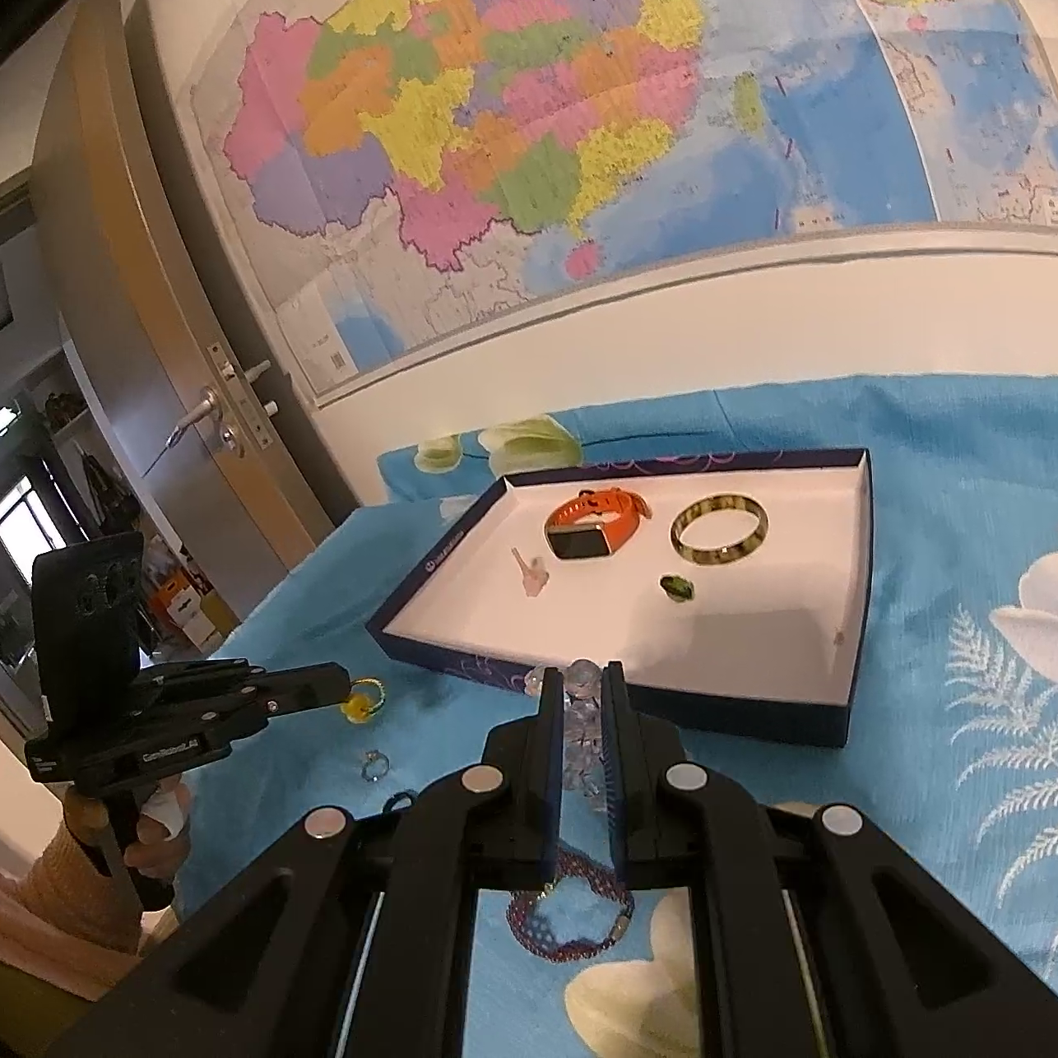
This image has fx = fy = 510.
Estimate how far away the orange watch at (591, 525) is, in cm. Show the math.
Actual span ~ 7.0 cm
Opposite edges: (554, 552), (636, 494)
Span in the image = sqrt((636 - 554)**2 + (552 - 494)**2) = 100 px
Distance = focal length * actual span / span in the image = 510 * 7.0 / 100 = 35.7 cm
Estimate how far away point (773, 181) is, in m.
0.253
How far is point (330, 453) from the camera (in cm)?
73.8
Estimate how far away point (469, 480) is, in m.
0.556
